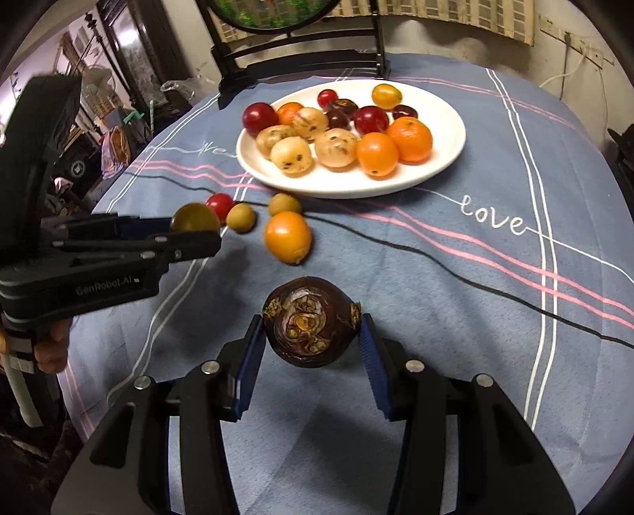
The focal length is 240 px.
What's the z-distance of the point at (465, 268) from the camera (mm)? Around 153 millimetres.
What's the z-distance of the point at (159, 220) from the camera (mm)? Around 154 millimetres.
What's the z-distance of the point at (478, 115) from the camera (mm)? Around 230 millimetres.
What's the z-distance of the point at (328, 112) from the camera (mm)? Around 248 millimetres.
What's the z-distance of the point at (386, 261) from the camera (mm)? Around 170 millimetres.
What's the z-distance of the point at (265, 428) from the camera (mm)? Around 129 millimetres.
